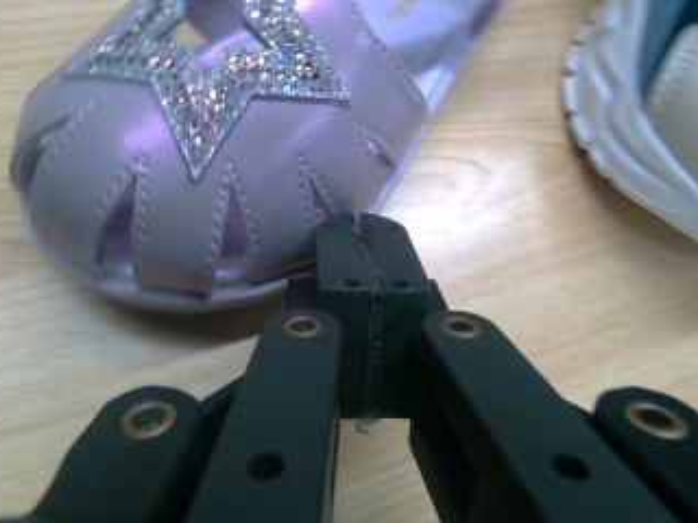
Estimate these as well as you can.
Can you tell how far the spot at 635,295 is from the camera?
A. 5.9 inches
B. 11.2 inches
A
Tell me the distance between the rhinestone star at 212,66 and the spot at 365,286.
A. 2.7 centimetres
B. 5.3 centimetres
B
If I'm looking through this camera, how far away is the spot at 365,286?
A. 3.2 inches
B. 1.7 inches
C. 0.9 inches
A
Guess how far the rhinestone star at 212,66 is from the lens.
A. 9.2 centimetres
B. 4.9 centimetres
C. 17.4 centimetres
A
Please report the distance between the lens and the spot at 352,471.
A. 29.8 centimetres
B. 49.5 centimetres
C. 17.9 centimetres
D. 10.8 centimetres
D
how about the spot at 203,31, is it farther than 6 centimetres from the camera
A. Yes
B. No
A
